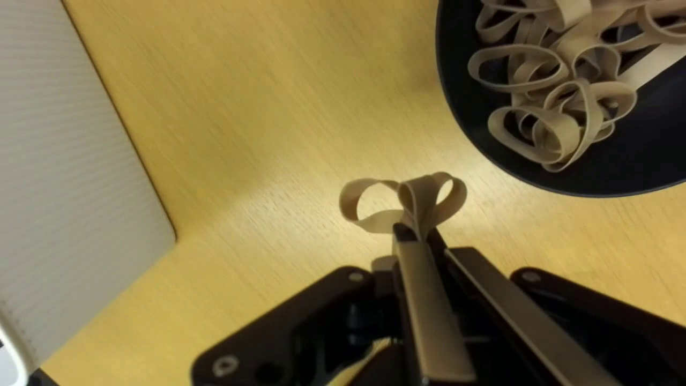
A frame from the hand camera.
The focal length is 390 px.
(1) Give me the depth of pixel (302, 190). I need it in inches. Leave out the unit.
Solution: 12.7
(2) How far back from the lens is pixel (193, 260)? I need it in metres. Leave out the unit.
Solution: 0.375
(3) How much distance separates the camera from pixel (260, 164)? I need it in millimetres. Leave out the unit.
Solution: 321
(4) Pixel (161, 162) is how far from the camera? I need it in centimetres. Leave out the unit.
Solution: 34.2
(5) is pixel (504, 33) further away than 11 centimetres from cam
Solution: yes
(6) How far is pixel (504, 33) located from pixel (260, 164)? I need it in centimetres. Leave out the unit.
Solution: 19.9
